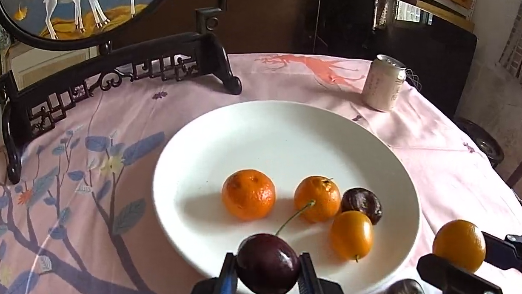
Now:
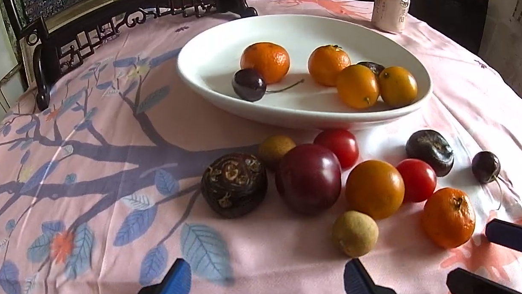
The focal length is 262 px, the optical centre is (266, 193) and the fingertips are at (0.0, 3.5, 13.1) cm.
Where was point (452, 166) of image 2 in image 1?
out of view
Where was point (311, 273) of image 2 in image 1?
out of view
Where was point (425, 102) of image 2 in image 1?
[413, 248]
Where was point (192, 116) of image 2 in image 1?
[172, 256]
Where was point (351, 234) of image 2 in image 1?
out of view
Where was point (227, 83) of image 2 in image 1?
[208, 212]
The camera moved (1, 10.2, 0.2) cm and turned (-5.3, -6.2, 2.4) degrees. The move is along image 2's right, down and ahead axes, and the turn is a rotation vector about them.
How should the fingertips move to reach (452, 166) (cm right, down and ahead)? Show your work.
Match in image 1: out of view, so can't triangulate
Estimated depth ≈ 16.5 cm
Right of the camera ≈ 14.4 cm
Down from the camera ≈ -2.1 cm
From the fingertips = (right, down, depth) - fingertips = (14.4, -2.1, 16.5) - (0.0, 3.5, 13.1) = (14.4, -5.6, 3.4) cm
If I closed now, would that point be between the fingertips? no
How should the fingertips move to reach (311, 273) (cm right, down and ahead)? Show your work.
Match in image 1: out of view, so can't triangulate
Estimated depth ≈ 13.7 cm
Right of the camera ≈ 2.5 cm
Down from the camera ≈ 4.4 cm
From the fingertips = (right, down, depth) - fingertips = (2.5, 4.4, 13.7) - (0.0, 3.5, 13.1) = (2.5, 0.9, 0.6) cm
If I closed now, would that point be between the fingertips? maybe
